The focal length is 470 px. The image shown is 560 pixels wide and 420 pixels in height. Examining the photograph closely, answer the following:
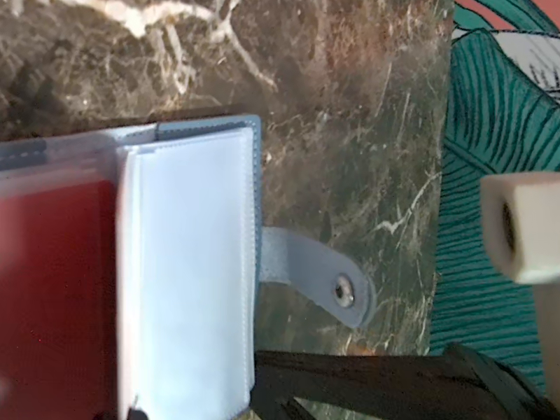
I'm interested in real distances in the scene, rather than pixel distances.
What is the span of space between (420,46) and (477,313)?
1.085 feet

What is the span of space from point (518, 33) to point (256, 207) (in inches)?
18.48

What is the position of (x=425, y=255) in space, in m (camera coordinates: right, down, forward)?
(0.120, 0.037, 0.503)

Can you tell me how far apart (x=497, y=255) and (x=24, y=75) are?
6.48 inches

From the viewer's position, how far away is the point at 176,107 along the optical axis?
0.14m

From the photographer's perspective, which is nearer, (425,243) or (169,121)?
(169,121)

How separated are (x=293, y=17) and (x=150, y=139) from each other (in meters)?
0.10

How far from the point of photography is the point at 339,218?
292mm

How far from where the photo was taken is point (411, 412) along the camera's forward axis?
184 millimetres

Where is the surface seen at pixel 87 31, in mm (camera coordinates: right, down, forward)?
(-47, -42, 107)

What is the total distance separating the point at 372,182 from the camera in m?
0.34

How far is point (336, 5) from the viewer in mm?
251

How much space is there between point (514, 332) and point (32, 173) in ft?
2.01

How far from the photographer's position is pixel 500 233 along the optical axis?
0.19m

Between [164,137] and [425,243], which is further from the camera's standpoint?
[425,243]

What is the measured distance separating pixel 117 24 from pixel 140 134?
1.16 inches

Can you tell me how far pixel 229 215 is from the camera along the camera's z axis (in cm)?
17.0

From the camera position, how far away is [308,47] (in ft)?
0.75

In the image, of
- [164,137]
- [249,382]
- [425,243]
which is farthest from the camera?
[425,243]

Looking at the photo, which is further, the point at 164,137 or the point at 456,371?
the point at 456,371

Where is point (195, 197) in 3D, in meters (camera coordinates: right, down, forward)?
(-0.027, -0.004, 0.153)

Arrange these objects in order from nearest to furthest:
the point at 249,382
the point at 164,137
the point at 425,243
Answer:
the point at 164,137, the point at 249,382, the point at 425,243

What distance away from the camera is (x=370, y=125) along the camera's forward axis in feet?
1.05
